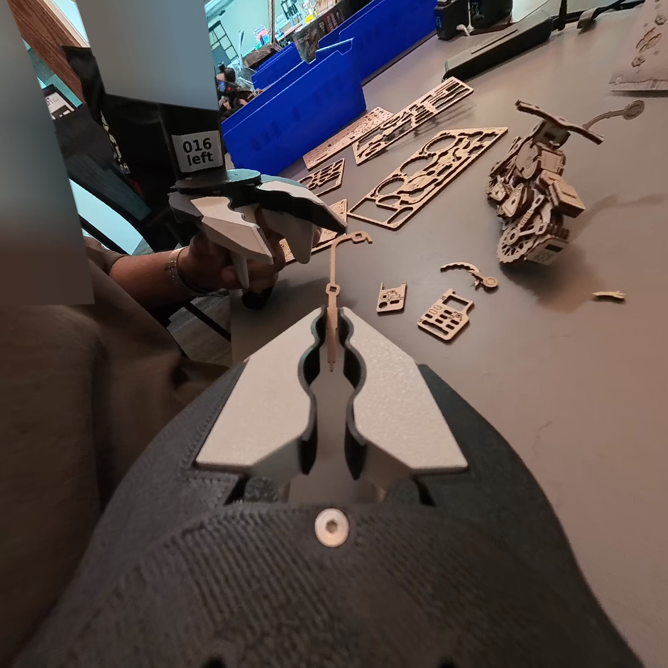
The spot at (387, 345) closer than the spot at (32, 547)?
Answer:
Yes.
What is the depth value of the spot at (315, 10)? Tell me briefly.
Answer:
In this image, the depth of the spot at (315, 10) is roughly 1.058 m.
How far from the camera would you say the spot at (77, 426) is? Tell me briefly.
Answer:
The spot at (77, 426) is at a depth of 0.185 m.
